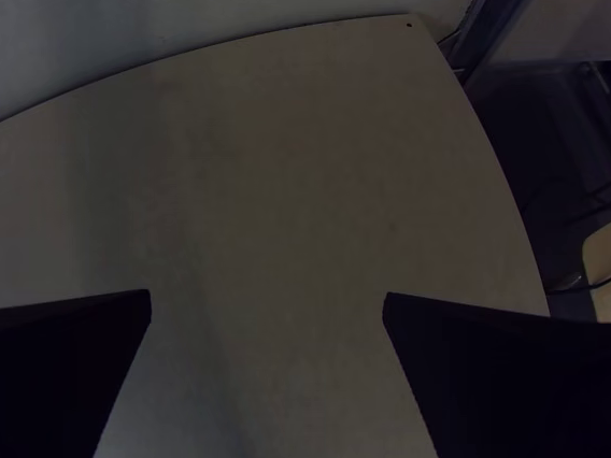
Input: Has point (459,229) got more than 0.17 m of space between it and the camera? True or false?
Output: true
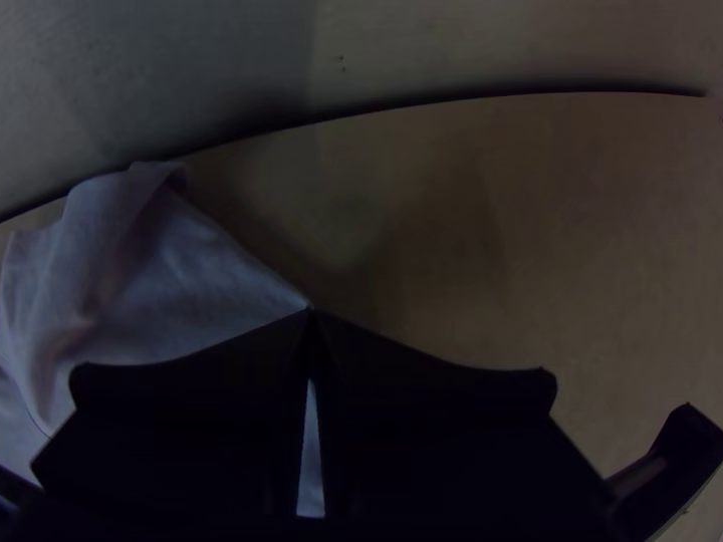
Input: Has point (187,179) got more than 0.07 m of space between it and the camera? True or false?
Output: true
